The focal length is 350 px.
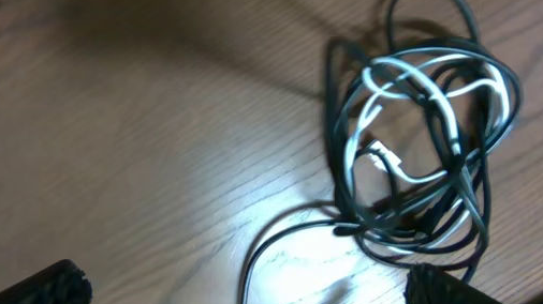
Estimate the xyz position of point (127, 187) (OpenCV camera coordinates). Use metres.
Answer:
(-0.100, 0.025, 0.233)

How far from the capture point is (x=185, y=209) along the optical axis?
24.2 centimetres

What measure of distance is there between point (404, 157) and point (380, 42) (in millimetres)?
86

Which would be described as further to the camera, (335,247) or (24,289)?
(335,247)

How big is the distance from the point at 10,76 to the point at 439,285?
0.255m

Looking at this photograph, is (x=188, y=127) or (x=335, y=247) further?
(x=335, y=247)

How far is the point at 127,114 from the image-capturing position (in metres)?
0.226

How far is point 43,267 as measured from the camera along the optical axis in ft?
0.754

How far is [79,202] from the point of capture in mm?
229

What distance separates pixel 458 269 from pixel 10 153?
34.3cm

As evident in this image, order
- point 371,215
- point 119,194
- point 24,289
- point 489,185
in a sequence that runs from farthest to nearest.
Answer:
1. point 489,185
2. point 371,215
3. point 119,194
4. point 24,289

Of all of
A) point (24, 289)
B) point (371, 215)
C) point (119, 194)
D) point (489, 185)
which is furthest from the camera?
point (489, 185)

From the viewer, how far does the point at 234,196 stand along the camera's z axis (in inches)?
9.75

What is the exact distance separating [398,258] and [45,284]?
0.255m

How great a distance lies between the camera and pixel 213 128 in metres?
0.238

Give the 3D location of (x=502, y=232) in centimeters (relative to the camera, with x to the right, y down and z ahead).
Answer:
(18.6, 6.6, 29.2)

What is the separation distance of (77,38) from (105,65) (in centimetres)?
2.4

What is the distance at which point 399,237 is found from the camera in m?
0.261

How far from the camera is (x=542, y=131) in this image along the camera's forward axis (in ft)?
0.935

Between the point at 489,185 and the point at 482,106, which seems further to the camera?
the point at 489,185

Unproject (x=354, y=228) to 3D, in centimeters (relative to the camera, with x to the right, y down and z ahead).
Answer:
(6.0, 5.6, 25.8)

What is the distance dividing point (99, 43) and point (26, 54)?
0.151 feet

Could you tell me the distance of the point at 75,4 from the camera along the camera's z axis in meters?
0.212
